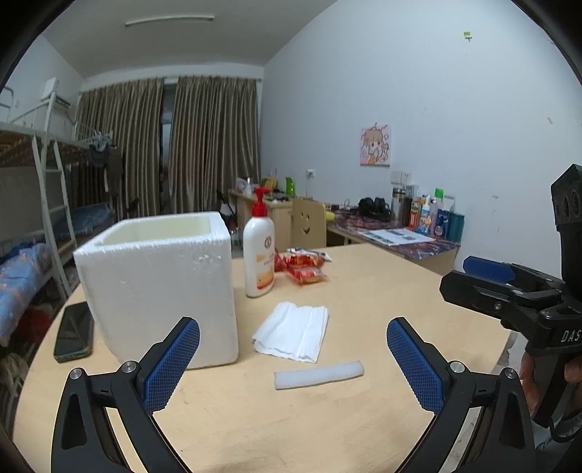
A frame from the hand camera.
The z-distance from the camera to the white foam strip at x=318, y=375 is 233 millimeters.
Along the camera's viewing axis, the white foam box at x=160, y=284 is 187 millimeters out.
In this image, the depth of the round wooden table at x=364, y=291 is roughly 450 millimeters.
The lotion pump bottle at x=259, y=251 lies at roughly 386 millimeters from the camera.
Of the folded white cloth at x=293, y=331 and point x=280, y=285, the camera is farther from point x=280, y=285.
In camera coordinates, point x=412, y=104 has a depth of 1035 millimeters.
